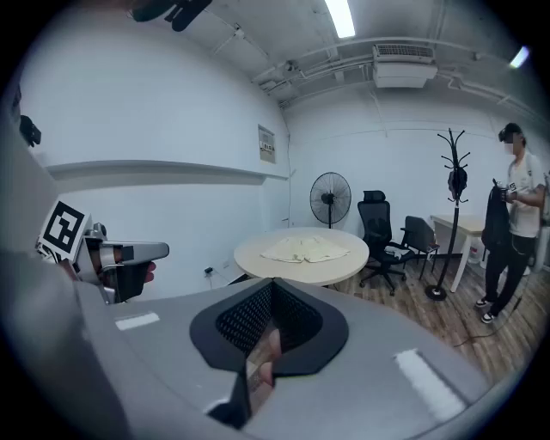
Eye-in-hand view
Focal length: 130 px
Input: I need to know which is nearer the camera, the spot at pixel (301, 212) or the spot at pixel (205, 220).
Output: spot at pixel (205, 220)
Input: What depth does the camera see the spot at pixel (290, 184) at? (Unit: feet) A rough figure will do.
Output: 8
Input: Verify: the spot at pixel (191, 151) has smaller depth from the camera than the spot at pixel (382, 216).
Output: yes
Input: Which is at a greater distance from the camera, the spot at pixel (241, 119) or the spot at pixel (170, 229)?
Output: spot at pixel (241, 119)
